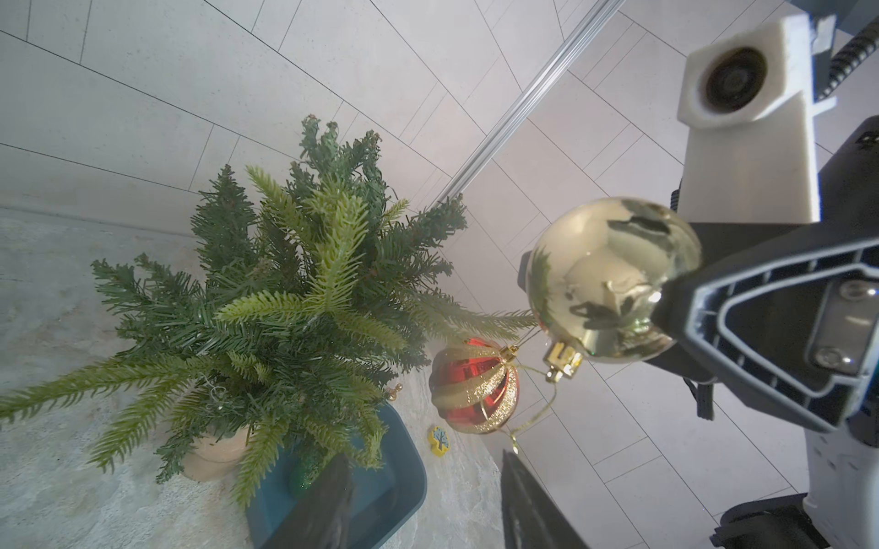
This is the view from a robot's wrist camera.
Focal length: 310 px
The lateral and vertical move bringing the gripper in line with the gold ball at (645, 256) is 0.071 metres to the right and 0.050 metres up.
